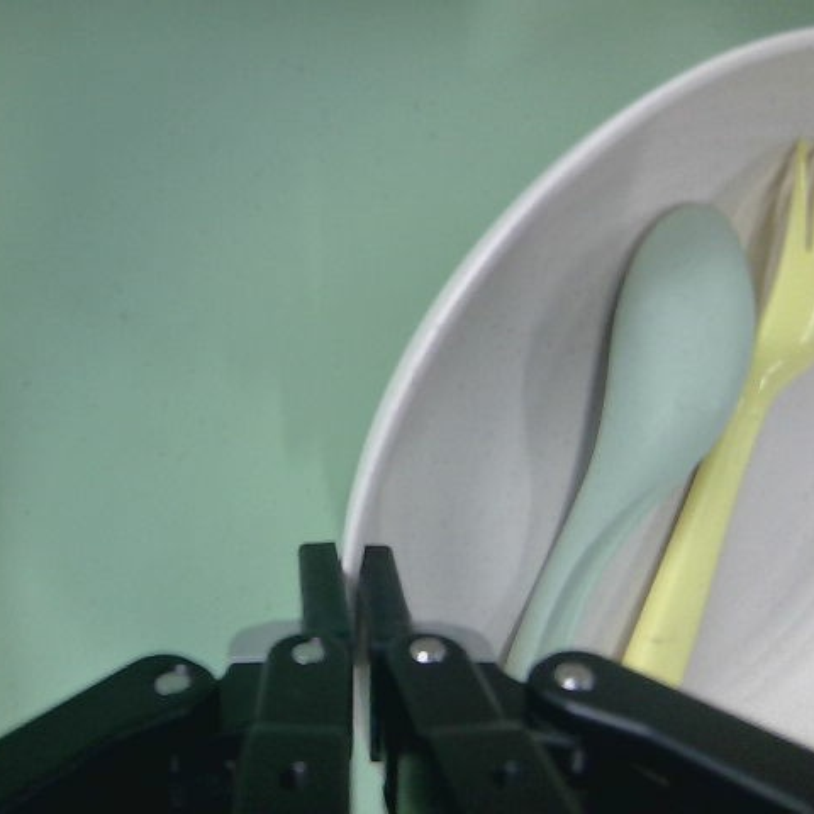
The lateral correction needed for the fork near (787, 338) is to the right.
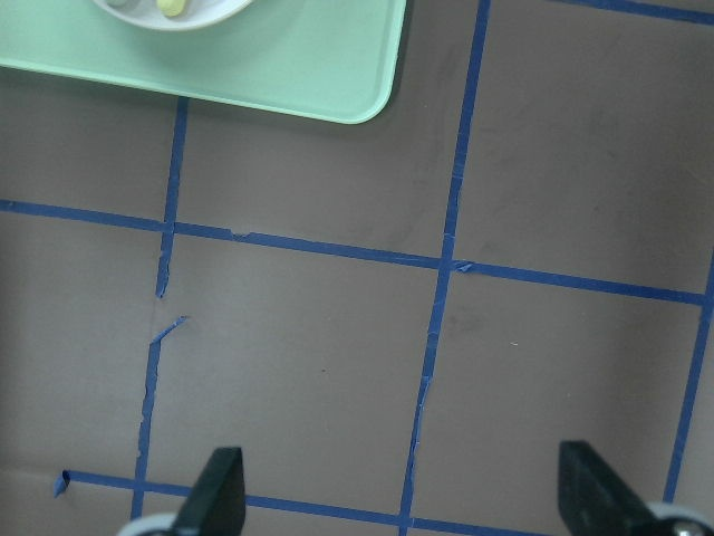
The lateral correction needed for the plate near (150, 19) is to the left.
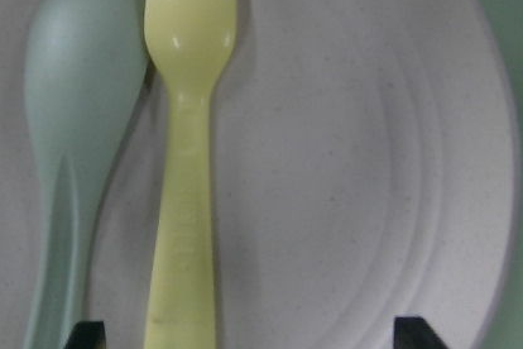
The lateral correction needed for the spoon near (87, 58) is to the left.
